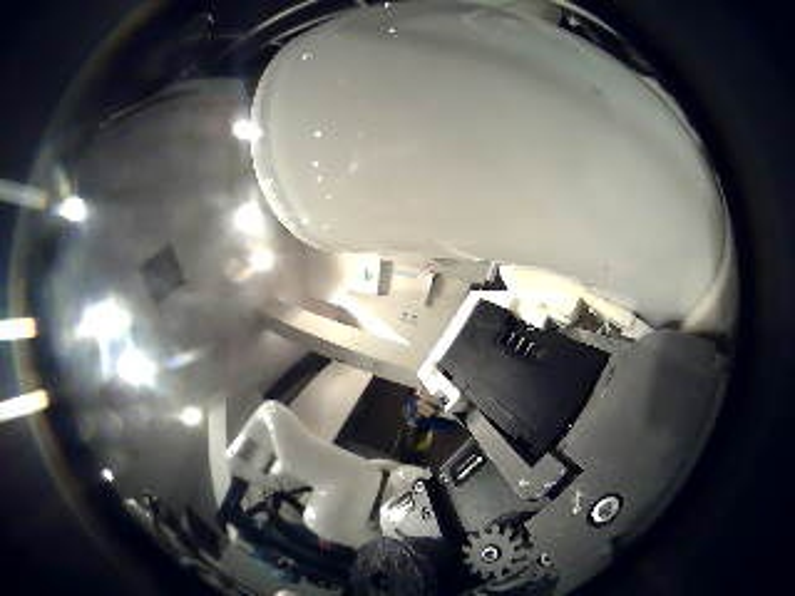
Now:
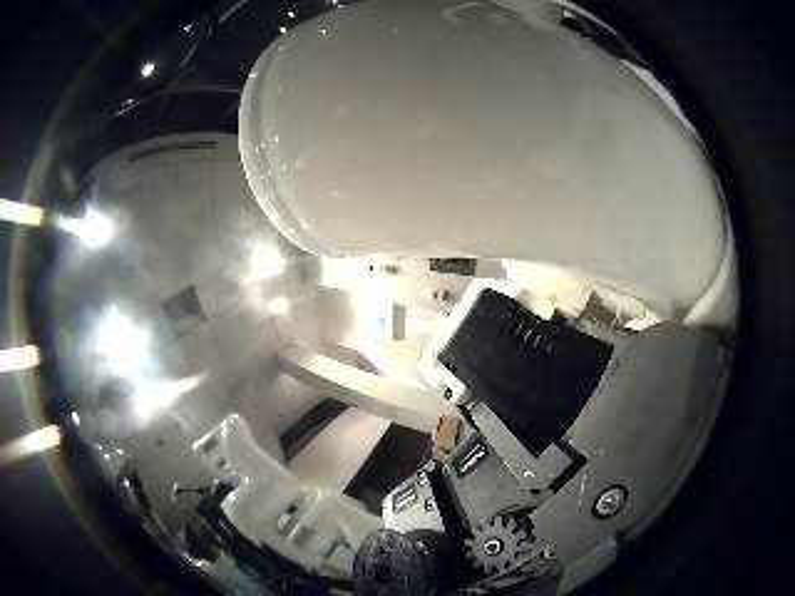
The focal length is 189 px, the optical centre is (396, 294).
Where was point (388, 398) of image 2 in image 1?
[370, 352]
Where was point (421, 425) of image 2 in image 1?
[402, 380]
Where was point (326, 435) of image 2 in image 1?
[308, 395]
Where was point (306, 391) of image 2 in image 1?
[289, 346]
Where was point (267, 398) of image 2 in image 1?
[250, 357]
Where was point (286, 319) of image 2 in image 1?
[269, 274]
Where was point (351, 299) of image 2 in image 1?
[337, 253]
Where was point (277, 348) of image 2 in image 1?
[258, 305]
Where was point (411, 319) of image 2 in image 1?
[397, 276]
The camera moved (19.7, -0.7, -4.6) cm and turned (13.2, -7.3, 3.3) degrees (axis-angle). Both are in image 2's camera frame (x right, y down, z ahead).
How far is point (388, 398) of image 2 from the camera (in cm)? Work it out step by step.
In image 1: (370, 352)
Lens distortion: too large to triangulate
Depth ≈ 260.7 cm
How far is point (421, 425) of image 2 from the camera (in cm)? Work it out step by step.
In image 1: (402, 380)
Lens distortion: too large to triangulate
Depth ≈ 240.5 cm
